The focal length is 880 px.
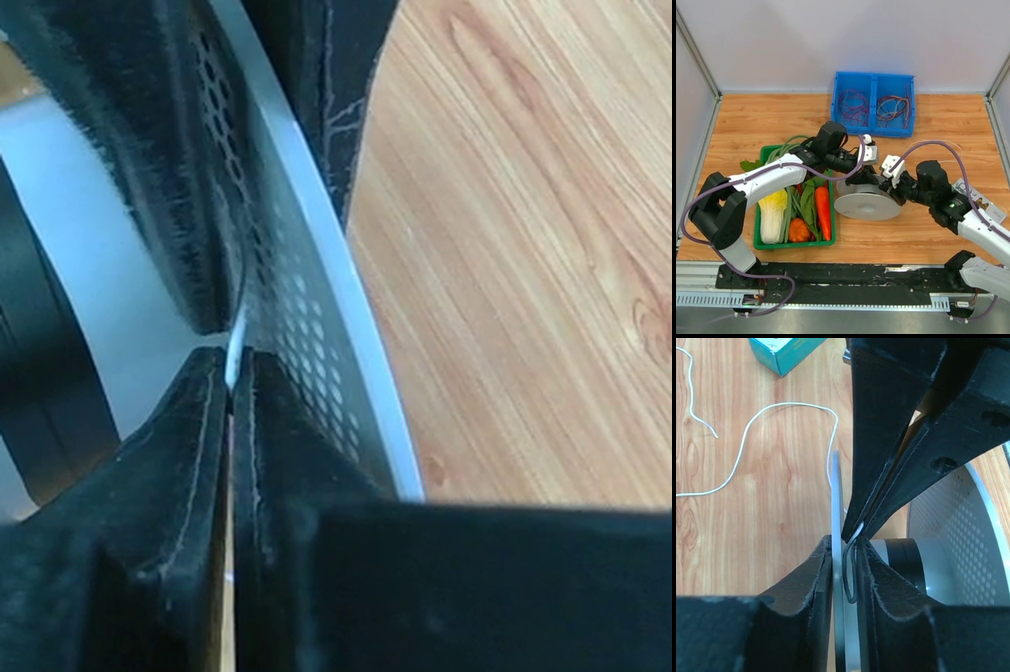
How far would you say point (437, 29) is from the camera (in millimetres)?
330

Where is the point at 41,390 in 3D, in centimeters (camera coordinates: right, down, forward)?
(-4.9, 0.9, 14.2)

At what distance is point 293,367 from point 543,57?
0.844ft

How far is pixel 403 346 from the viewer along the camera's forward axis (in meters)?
0.31

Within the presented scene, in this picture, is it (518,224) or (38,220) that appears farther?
(518,224)

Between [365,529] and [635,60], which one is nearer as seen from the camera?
[365,529]

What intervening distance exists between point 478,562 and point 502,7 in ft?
1.10

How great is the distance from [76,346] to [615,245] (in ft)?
0.79

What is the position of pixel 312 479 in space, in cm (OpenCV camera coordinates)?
(-0.3, 1.4, 9.1)

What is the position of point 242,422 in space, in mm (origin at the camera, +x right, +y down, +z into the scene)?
(-12, 11, 110)

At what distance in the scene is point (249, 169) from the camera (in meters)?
0.11

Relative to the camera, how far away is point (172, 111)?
89mm

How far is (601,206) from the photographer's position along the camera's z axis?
0.33m

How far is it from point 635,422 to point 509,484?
0.05 meters

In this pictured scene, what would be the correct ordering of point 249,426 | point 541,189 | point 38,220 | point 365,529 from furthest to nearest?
point 541,189 > point 38,220 > point 249,426 > point 365,529

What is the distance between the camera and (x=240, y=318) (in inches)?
5.18

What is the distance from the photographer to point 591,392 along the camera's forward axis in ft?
1.05

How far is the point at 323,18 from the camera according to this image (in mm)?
88

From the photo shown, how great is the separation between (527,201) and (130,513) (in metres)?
0.27

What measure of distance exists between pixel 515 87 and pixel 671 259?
85 millimetres

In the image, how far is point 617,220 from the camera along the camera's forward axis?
33.4cm

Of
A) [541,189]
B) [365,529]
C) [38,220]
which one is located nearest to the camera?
[365,529]
